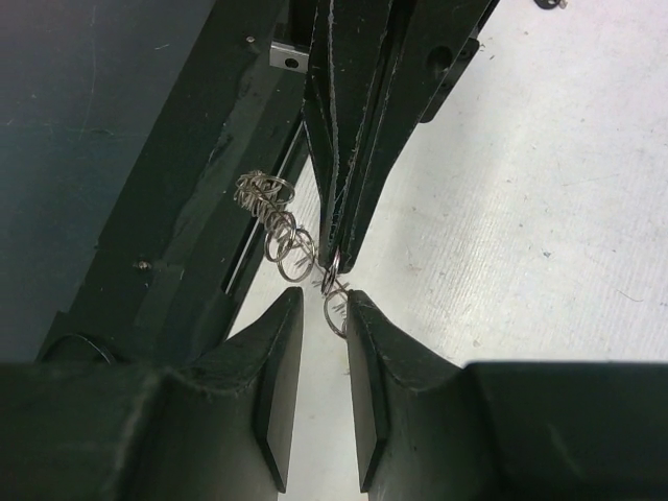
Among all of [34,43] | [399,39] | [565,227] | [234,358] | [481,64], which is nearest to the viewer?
[234,358]

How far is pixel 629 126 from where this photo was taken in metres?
0.346

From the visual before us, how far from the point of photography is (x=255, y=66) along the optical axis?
40.1 cm

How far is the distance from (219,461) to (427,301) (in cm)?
30.7

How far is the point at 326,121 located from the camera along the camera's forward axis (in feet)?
0.542

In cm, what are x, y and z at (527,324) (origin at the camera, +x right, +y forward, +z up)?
(15.7, 32.8, -6.0)

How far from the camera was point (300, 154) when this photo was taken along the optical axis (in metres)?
0.382

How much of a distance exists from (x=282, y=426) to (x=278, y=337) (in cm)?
2.0

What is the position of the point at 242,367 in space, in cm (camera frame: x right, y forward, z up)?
(-1.7, 7.8, -2.3)

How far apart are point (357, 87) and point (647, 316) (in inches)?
12.67

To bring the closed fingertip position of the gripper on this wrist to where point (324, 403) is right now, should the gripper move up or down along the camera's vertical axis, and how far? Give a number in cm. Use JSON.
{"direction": "down", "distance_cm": 10.8}

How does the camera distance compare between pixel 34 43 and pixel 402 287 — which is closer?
pixel 402 287

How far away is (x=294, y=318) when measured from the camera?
0.116 m

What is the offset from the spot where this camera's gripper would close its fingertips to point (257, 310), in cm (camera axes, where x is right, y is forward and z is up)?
(-6.2, 20.9, -3.5)

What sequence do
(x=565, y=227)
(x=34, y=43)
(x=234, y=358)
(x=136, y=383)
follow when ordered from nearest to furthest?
(x=136, y=383) → (x=234, y=358) → (x=565, y=227) → (x=34, y=43)

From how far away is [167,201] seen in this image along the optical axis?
38.6 cm

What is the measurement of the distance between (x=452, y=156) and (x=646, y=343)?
213 mm

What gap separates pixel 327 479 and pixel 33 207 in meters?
0.378

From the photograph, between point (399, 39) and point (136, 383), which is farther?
point (399, 39)

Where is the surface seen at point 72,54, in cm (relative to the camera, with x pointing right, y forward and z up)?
(-27.6, 43.2, 20.7)

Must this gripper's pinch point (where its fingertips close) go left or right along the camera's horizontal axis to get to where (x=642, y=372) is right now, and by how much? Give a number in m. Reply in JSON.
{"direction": "right", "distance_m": 0.029}

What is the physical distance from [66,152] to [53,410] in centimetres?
46.7

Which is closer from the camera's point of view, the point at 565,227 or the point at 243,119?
the point at 565,227

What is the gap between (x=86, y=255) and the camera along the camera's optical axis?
1.271ft

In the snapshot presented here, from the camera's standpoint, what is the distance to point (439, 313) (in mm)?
338

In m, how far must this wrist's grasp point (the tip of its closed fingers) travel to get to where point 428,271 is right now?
0.213

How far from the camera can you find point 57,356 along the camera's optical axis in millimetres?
371
